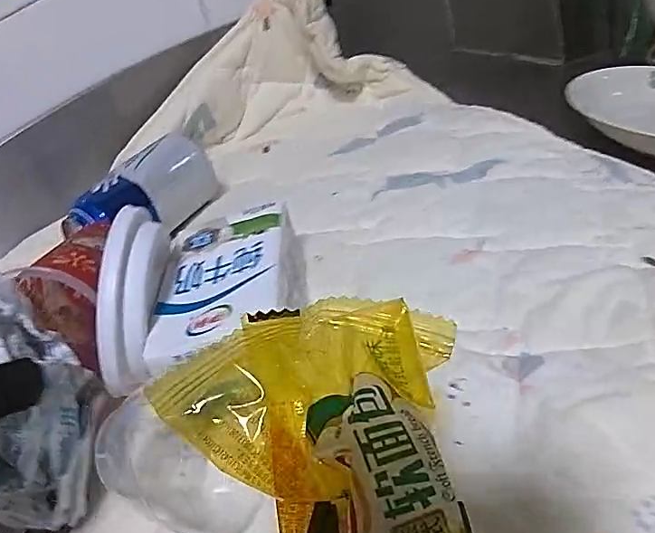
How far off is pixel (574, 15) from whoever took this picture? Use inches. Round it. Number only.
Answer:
21
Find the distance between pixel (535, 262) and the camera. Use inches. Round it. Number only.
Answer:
11
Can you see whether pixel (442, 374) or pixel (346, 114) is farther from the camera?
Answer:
pixel (346, 114)
